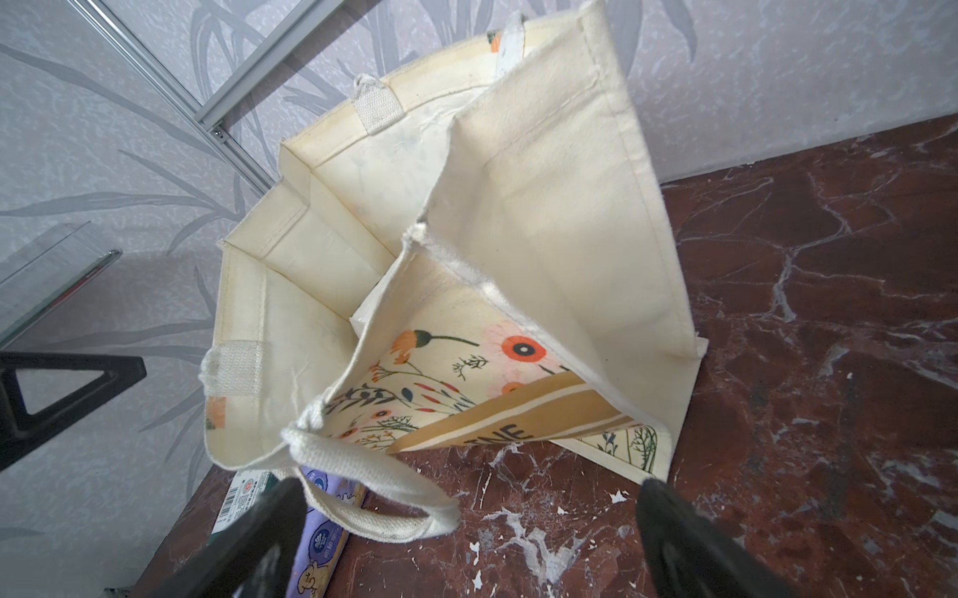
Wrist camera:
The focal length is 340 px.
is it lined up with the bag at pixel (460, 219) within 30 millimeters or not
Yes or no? No
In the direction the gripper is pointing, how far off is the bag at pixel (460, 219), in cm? Approximately 7.5 centimeters
